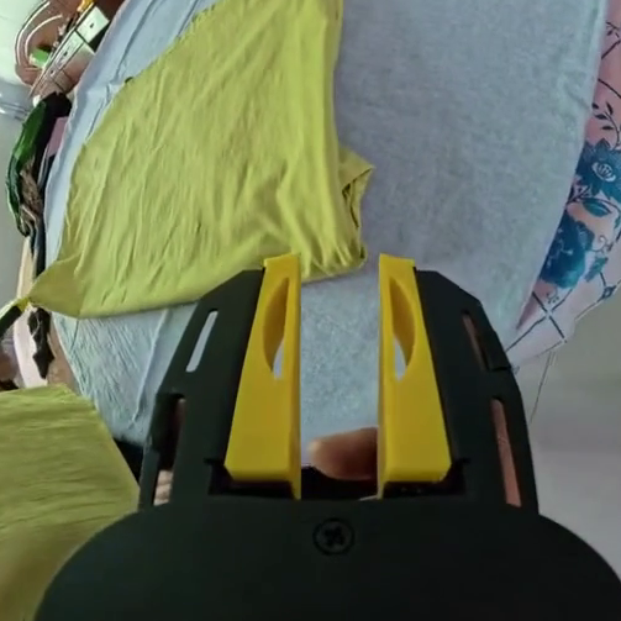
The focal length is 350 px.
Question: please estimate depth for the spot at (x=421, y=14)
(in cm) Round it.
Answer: ~23 centimeters

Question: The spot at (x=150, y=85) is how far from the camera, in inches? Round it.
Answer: ~19 inches

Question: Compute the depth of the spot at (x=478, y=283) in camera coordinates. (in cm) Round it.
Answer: ~21 centimeters

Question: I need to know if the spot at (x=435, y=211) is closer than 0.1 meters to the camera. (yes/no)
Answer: No

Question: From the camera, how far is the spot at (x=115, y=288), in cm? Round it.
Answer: ~50 centimeters

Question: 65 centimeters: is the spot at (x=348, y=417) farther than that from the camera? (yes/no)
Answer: No

